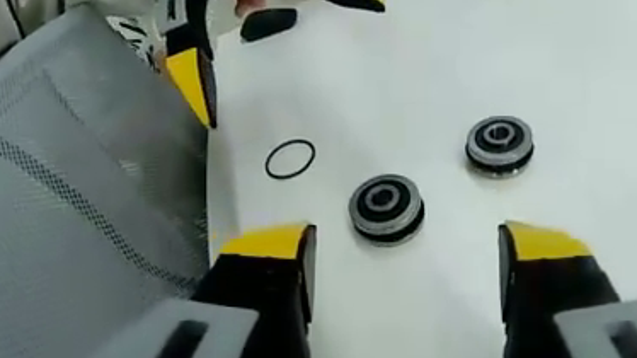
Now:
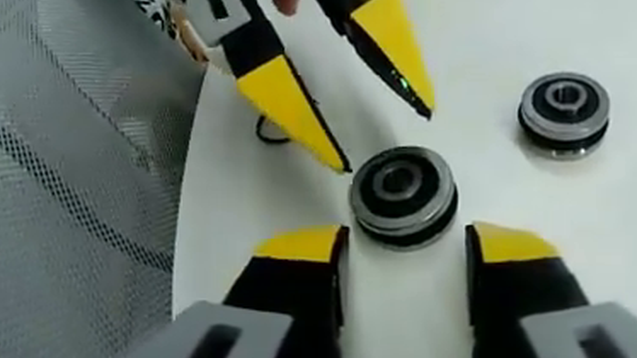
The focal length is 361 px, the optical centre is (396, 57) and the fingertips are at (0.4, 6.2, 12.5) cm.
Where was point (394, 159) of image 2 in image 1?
[379, 183]
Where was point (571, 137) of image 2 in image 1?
[503, 162]
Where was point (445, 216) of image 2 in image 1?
[416, 220]
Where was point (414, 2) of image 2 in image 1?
[379, 51]
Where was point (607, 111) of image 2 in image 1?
[530, 143]
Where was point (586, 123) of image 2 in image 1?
[515, 151]
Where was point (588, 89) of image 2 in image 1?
[516, 127]
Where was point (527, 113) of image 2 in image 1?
[470, 147]
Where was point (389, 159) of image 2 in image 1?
[375, 183]
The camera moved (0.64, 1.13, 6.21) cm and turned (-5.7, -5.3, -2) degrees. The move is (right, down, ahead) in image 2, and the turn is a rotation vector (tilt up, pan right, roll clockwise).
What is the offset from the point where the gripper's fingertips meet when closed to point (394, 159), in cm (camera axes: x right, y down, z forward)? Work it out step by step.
Same point in image 1: (379, 183)
Lens distortion: too large to triangulate
Estimated depth ≈ 14.2 cm
Right of the camera = (x − centre x) × depth ÷ focal length = (394 − 396) × 14.2 ÷ 361 = -0.1 cm
Down from the camera = (y − centre y) × depth ÷ focal length = (159 − 57) × 14.2 ÷ 361 = 4.0 cm
From the fingertips = (right, down, depth) − fingertips = (-0.1, 4.0, 14.2) − (0.4, 6.2, 12.5) = (-0.5, -2.2, 1.7) cm
If I closed now, would that point be between the fingertips? no
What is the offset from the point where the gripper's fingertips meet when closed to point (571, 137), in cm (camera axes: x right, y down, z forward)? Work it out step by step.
Same point in image 1: (503, 162)
Lens distortion: too large to triangulate
Estimated depth ≈ 13.2 cm
Right of the camera ≈ 7.1 cm
Down from the camera ≈ 3.2 cm
From the fingertips = (right, down, depth) − fingertips = (7.1, 3.2, 13.2) − (0.4, 6.2, 12.5) = (6.7, -3.0, 0.7) cm
If I closed now, would that point be between the fingertips? no
